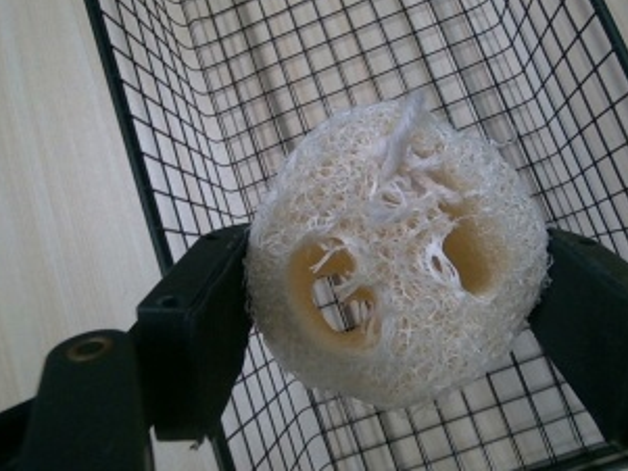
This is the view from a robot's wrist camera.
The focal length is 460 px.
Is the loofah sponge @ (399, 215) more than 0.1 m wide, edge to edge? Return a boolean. false
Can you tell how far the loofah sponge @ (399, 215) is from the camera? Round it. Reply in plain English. Roughly 0.08 m.
